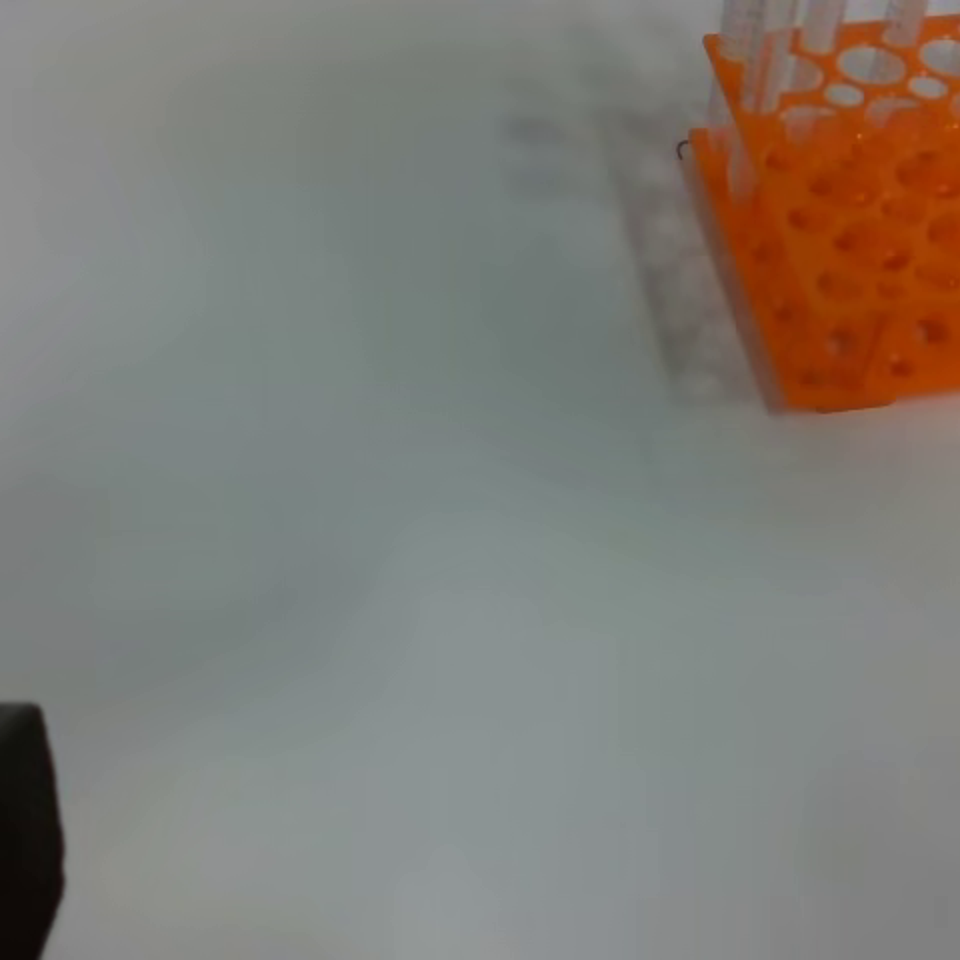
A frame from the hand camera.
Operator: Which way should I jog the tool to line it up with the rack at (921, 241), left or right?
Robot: My answer: right.
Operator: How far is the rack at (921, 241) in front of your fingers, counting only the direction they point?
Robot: Looks like 33.5 centimetres.
